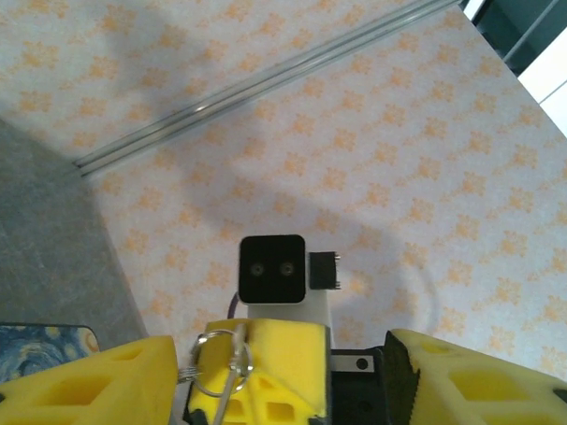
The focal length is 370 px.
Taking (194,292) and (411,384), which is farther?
(194,292)

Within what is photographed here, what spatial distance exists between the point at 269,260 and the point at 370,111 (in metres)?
0.675

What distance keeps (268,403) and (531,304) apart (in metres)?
0.758

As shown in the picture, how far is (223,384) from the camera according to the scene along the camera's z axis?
0.398ft

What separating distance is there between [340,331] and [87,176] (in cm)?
61.9

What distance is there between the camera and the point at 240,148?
805 mm

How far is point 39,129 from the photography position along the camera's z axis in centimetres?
64.1

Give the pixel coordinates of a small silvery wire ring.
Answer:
(225, 363)

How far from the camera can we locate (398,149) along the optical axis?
78.9cm

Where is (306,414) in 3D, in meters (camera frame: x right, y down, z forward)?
(0.008, 0.068, 0.122)

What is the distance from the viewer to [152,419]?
0.236 feet

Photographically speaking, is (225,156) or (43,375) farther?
(225,156)

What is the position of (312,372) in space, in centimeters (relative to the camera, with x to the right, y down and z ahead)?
(1.0, 5.6, 12.8)

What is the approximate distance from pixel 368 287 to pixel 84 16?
64.9 centimetres

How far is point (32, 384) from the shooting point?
6.6cm

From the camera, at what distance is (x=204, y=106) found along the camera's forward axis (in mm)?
799

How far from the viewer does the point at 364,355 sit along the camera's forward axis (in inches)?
7.79

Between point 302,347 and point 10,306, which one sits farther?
point 10,306
